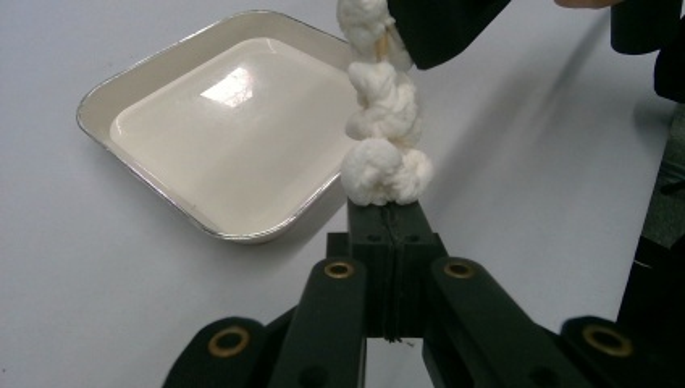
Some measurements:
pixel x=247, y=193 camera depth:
7.1 inches
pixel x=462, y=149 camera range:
8.0 inches
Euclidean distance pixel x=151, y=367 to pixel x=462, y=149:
7.3 inches
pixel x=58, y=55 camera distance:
9.8 inches
